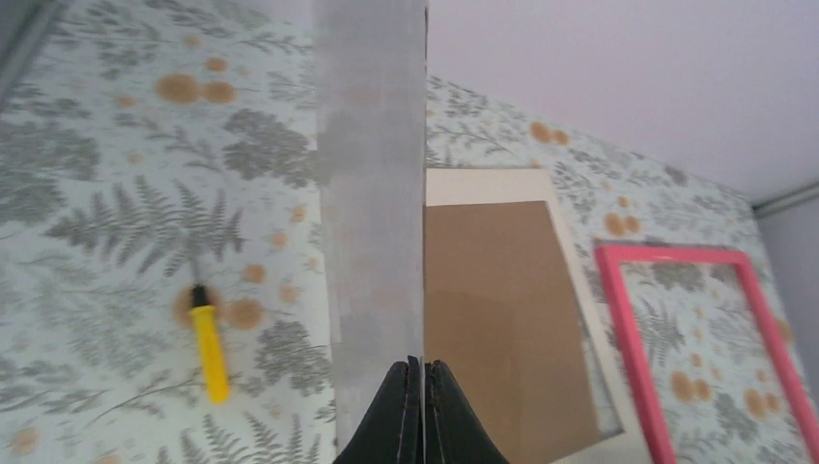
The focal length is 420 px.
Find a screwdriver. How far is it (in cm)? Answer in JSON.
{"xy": [203, 311], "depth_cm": 35.9}
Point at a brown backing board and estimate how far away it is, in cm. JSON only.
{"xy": [501, 314], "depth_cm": 48.9}
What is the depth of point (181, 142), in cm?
42.3
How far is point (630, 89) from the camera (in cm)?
59.3
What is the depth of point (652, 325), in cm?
58.4
